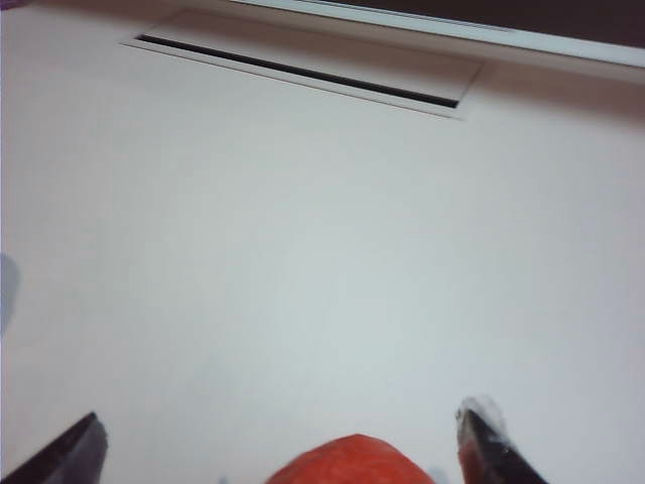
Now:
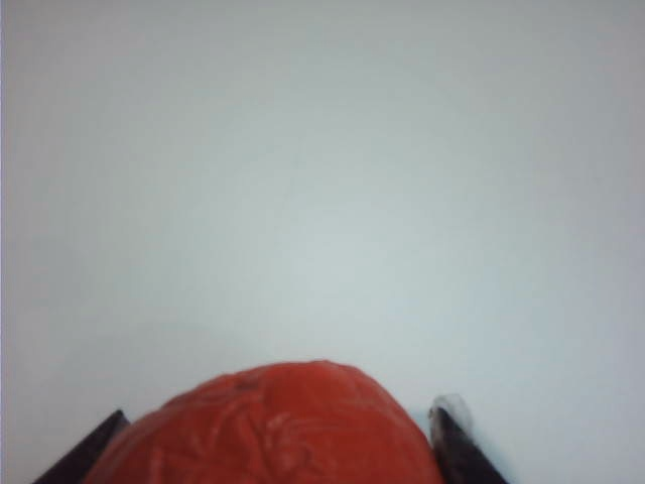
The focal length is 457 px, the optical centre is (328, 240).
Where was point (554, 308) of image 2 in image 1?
[531, 423]
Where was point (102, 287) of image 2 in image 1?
[194, 386]
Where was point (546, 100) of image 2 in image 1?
[528, 251]
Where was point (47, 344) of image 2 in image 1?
[155, 430]
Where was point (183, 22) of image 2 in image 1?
[248, 164]
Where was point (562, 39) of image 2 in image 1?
[542, 200]
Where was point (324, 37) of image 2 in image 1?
[357, 185]
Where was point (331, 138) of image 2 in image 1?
[364, 272]
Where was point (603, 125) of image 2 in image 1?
[571, 275]
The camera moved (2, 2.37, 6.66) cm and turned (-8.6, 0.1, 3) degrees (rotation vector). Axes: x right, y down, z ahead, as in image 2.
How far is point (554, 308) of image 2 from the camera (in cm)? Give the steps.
In image 1: (531, 423)
Lens distortion: small
With the camera's turn undone = (531, 423) rotated by (8.6, -0.1, -3) degrees = (528, 337)
Parallax in y = 337 - 308 = 29 px
Pixels from centre = 337 - 240 = 97 px
Depth = (focal length · move down - pixels from centre · move ahead) / parallax = (457 · 2.37 - 97 · 6.66) / 29 = (1083.09 - 646.02) / 29 = 437.07 / 29 = 15.1 cm
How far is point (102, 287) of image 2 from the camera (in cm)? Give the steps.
In image 1: (194, 386)
Lens distortion: small
With the camera's turn undone = (194, 386) rotated by (8.6, -0.1, -3) degrees = (204, 320)
Parallax in x = 204 - 102 = 102 px
Pixels from centre = 204 - 328 = -124 px
Depth = (focal length · move right - pixels from centre · move ahead) / parallax = (457 · 2 - (-124) · 6.66) / 102 = (914 - (-825.84)) / 102 = 1739.84 / 102 = 17.1 cm
